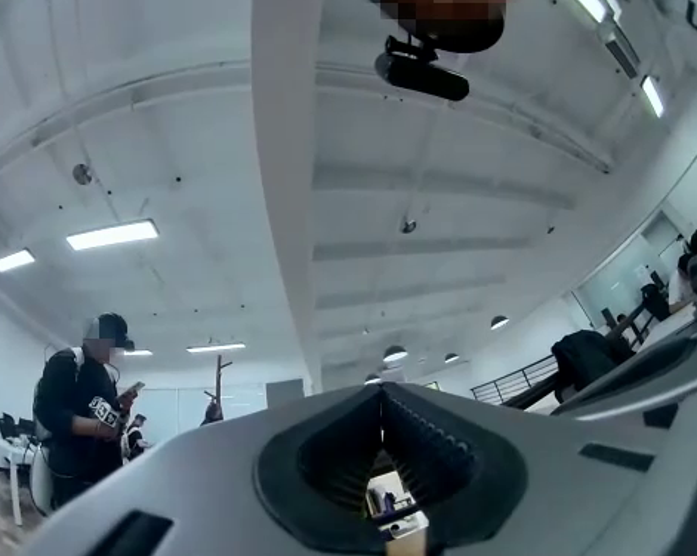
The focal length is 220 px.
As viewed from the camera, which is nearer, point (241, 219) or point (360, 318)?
point (241, 219)

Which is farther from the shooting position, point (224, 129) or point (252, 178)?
point (252, 178)

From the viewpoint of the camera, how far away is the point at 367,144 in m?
2.206

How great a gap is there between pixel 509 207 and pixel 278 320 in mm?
4960

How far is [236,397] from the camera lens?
174.44 inches

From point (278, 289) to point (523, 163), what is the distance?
4.429m

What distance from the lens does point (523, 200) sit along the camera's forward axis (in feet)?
9.243

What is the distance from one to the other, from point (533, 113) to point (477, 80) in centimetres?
96.8

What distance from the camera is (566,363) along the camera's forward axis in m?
0.749

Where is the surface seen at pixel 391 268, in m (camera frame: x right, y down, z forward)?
(0.736, -0.168, 3.801)

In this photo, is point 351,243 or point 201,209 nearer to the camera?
point 201,209

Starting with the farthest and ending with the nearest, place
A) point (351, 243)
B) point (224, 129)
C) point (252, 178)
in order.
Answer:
point (351, 243), point (252, 178), point (224, 129)

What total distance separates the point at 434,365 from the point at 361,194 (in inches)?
270.79

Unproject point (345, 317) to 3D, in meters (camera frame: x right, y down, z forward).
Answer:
(-0.071, 0.830, 4.706)

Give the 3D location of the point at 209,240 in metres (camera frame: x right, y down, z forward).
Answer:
(-1.955, -0.520, 2.930)

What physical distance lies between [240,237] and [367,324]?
331.7 centimetres

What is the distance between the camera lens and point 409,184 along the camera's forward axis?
261.4 cm

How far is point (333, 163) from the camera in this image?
7.701 ft

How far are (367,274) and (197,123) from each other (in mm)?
3120

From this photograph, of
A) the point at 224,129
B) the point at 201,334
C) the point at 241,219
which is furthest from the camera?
the point at 201,334

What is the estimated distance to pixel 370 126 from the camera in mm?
2032

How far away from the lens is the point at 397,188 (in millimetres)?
2596

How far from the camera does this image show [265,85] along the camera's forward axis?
24.10 inches
